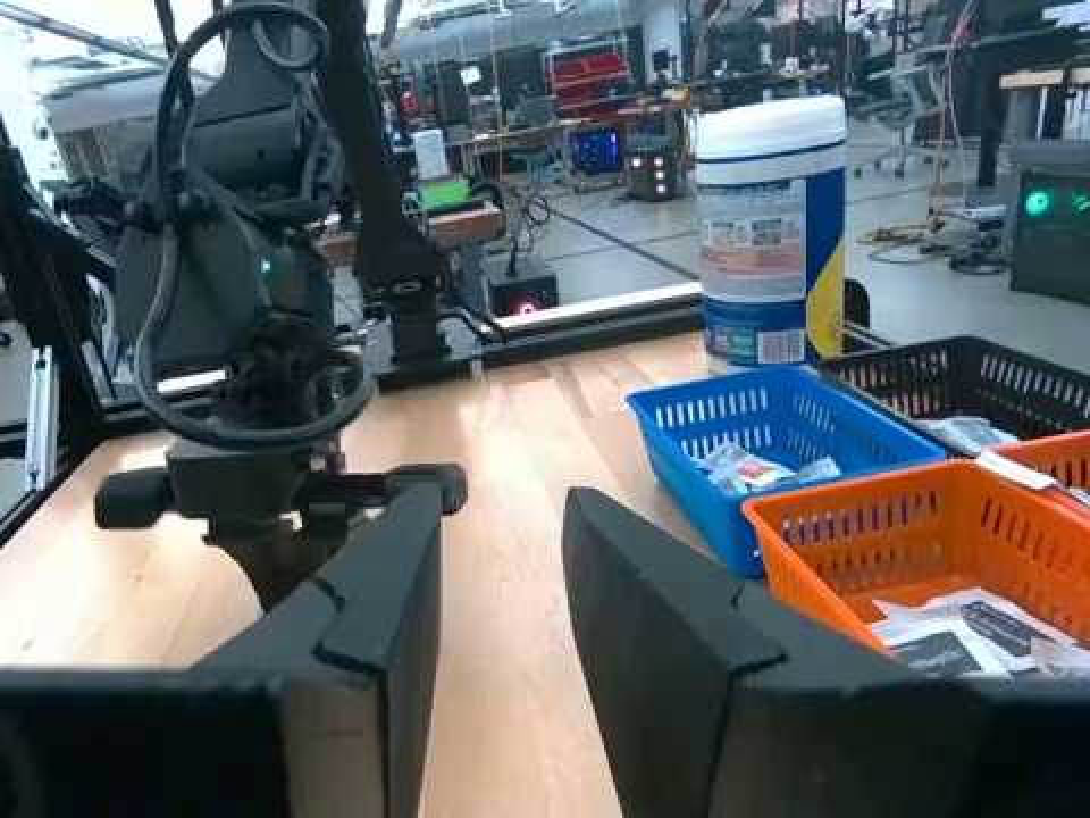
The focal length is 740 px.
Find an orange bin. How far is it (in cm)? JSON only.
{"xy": [907, 535], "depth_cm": 36.3}
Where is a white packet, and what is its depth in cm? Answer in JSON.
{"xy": [932, 644], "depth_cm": 30.8}
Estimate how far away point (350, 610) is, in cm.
6.7
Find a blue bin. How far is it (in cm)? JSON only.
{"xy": [770, 410], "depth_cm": 50.4}
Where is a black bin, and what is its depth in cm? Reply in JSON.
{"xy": [952, 376], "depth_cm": 50.5}
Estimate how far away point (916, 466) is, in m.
0.359
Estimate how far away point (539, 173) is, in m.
4.436
